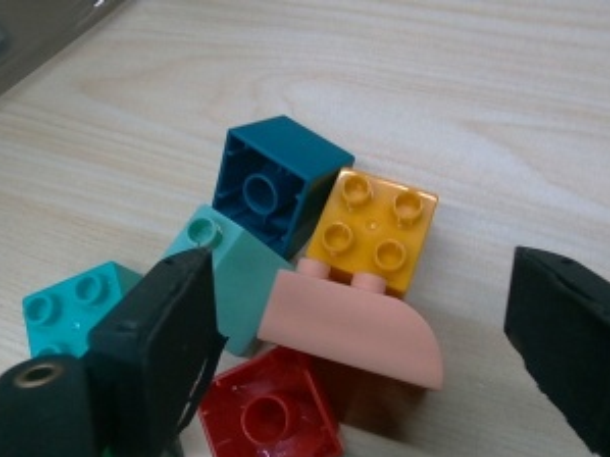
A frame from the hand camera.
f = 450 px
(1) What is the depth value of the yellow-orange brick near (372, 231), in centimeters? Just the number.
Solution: 13.1
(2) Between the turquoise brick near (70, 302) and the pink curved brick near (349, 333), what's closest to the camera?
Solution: pink curved brick
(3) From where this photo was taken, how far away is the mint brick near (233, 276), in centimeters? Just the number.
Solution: 12.7
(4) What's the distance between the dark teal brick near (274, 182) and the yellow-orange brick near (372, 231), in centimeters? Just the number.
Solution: 3.3
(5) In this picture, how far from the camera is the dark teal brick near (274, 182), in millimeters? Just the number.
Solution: 136
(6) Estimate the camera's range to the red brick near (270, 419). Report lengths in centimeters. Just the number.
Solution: 11.9
